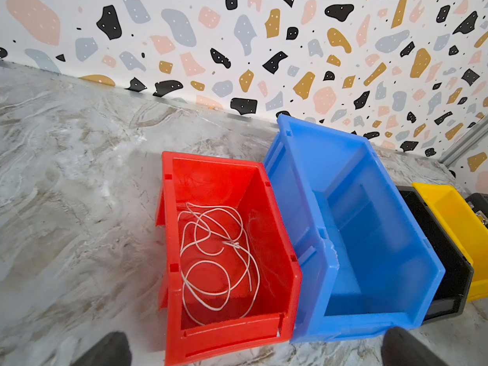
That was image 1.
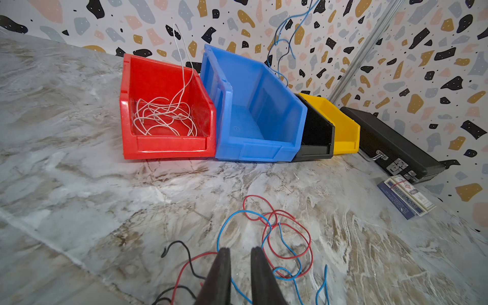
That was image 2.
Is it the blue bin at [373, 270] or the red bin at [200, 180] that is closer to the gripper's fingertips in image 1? The red bin
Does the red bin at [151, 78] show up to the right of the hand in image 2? No
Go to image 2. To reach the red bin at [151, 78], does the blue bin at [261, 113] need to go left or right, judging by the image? Left
